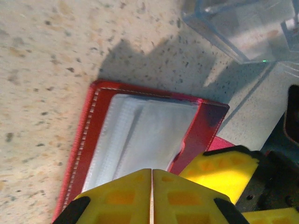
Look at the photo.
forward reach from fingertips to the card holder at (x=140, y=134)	21 mm
